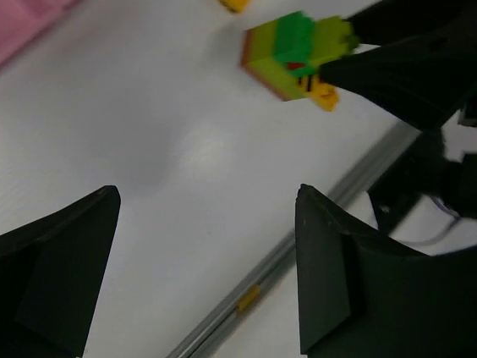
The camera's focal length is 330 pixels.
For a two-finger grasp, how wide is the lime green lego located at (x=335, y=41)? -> 2.9 centimeters
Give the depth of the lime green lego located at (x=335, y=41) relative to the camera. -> 22.0 centimeters
